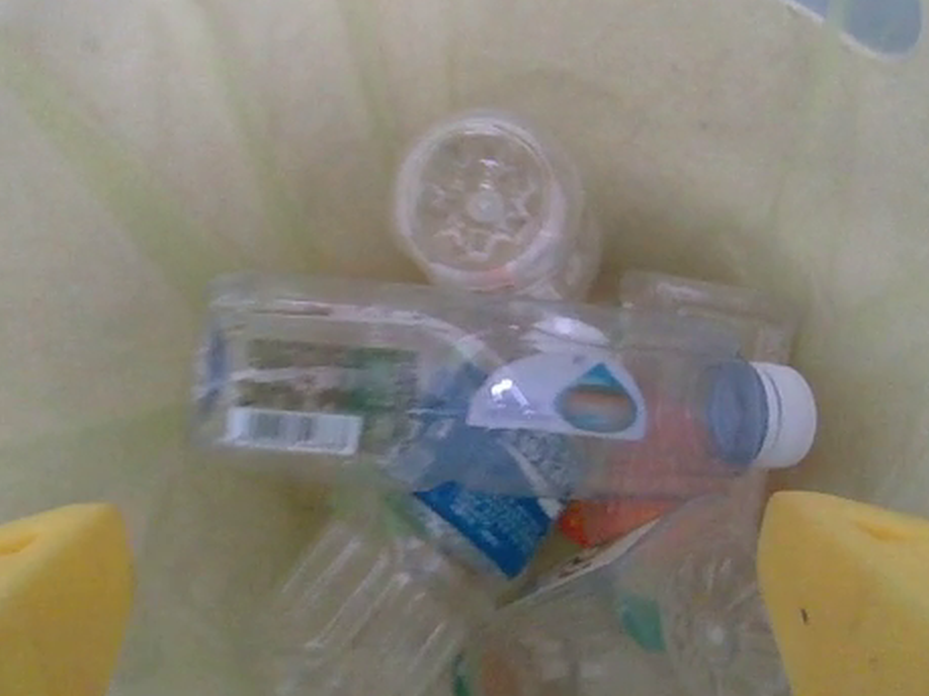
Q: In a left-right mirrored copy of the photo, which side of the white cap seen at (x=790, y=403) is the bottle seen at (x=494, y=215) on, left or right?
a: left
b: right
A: b: right
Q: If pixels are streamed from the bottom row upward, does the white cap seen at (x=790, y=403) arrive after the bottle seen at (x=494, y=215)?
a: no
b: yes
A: a: no
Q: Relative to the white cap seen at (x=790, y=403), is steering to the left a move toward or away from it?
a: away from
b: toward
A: a: away from
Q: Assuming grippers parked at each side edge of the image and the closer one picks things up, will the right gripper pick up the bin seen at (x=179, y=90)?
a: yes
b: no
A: b: no
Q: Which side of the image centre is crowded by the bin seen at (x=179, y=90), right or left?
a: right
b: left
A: b: left
